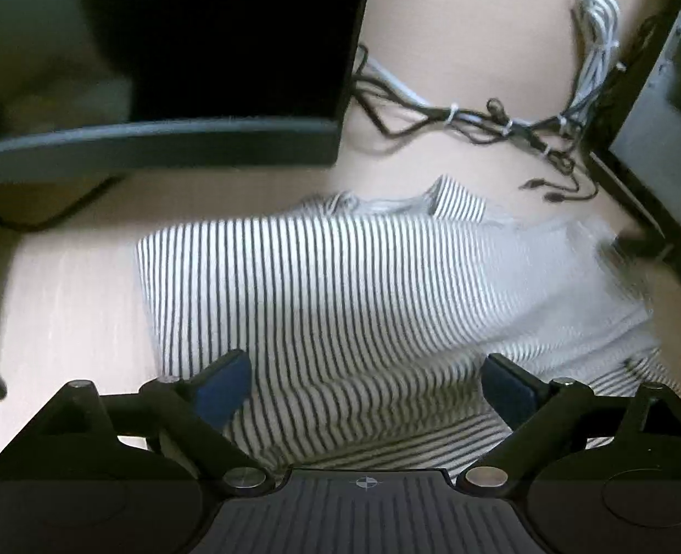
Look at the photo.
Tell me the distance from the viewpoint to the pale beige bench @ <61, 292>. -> approximately 7.1 inches
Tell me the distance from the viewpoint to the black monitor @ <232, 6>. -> approximately 3.8 inches
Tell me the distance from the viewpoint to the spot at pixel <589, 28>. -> approximately 12.6 inches
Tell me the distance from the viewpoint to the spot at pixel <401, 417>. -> approximately 6.3 inches
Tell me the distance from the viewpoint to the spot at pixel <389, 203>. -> approximately 10.5 inches
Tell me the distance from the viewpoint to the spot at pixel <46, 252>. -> approximately 7.5 inches
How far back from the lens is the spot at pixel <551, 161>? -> approximately 14.8 inches
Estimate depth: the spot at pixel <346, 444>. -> approximately 6.0 inches
